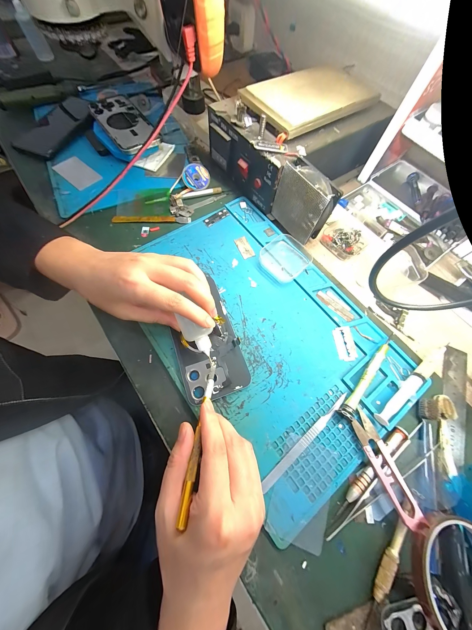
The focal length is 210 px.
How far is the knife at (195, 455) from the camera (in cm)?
19.7
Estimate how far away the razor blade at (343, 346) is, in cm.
26.7
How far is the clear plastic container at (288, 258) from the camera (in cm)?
30.7
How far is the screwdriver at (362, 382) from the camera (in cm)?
24.9
